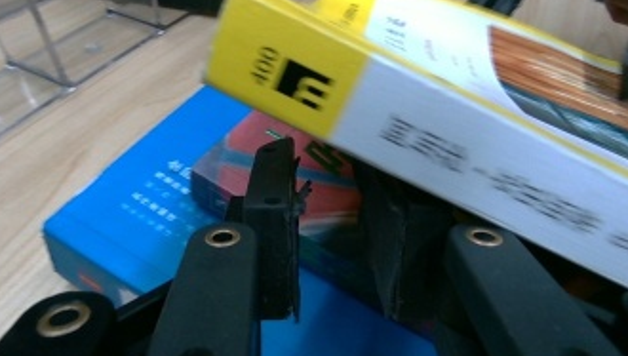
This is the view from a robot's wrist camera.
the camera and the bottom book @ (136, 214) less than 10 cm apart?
no
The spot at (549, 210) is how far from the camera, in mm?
roughly 81 mm
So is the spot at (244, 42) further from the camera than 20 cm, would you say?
no
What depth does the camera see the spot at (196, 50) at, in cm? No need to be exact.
roughly 27 cm
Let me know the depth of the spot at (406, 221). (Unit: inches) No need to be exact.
roughly 3 in
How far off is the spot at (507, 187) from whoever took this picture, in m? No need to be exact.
roughly 0.08 m
